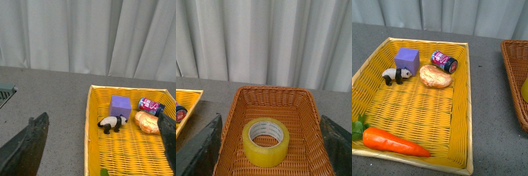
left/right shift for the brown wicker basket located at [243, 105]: left by 4.6 centimetres
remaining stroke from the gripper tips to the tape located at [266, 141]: 20.3 centimetres
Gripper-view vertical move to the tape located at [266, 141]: down
